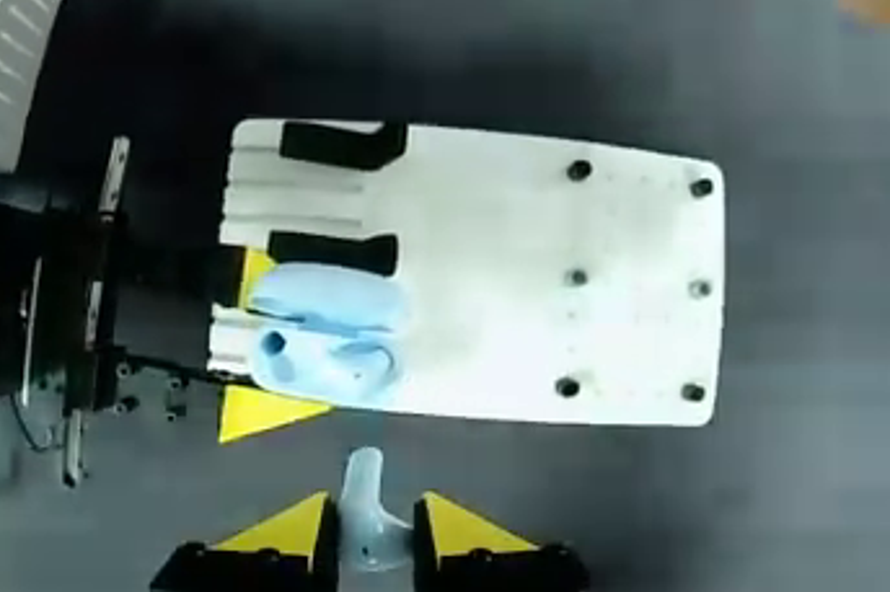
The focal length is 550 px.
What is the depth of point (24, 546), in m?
0.305
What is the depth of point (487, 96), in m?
0.303
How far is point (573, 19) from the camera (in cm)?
30.3
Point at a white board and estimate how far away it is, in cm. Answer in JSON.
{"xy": [495, 231], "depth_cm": 29.3}
